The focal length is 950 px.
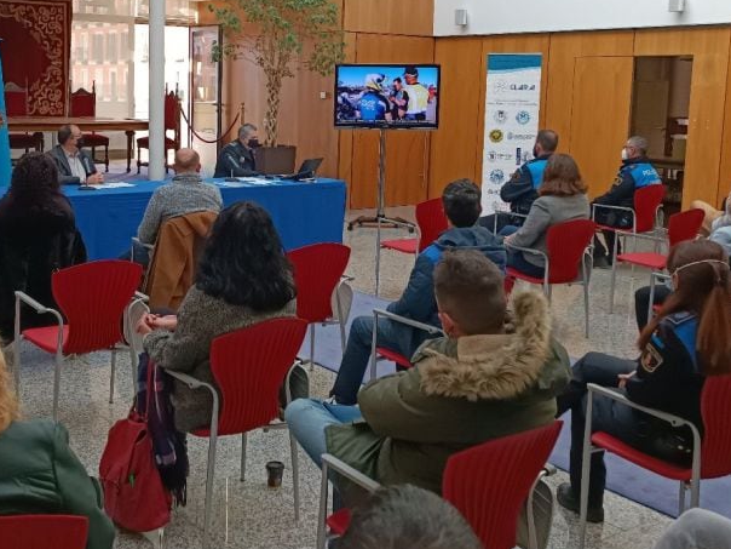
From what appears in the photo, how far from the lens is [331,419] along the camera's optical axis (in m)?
2.87

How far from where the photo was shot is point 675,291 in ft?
10.4

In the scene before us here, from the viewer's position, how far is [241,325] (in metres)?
3.23

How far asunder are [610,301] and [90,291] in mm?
4406

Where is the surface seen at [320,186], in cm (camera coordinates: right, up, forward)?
(-41, 79, 840)

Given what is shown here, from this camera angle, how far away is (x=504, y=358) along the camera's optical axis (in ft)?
7.70

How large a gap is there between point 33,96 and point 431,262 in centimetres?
1266

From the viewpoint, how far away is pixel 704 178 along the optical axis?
33.9ft

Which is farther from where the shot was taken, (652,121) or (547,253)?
(652,121)

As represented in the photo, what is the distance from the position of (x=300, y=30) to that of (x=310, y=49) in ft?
1.82

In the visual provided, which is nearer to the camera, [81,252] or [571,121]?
[81,252]

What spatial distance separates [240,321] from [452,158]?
10131mm

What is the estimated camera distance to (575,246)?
20.6 feet

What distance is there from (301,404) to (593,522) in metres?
1.34

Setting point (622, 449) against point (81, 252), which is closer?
point (622, 449)

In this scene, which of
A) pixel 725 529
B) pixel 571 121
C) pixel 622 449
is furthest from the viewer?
pixel 571 121

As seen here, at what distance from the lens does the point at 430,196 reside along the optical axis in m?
13.5

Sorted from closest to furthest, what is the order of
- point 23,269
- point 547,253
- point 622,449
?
1. point 622,449
2. point 23,269
3. point 547,253

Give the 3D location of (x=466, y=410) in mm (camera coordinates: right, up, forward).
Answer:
(245, -332, 2369)

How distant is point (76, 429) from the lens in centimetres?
431

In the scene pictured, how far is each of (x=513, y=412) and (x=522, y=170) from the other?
574 cm

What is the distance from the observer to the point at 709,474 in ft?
10.4

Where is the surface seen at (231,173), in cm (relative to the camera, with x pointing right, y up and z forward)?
(-130, 98, 909)
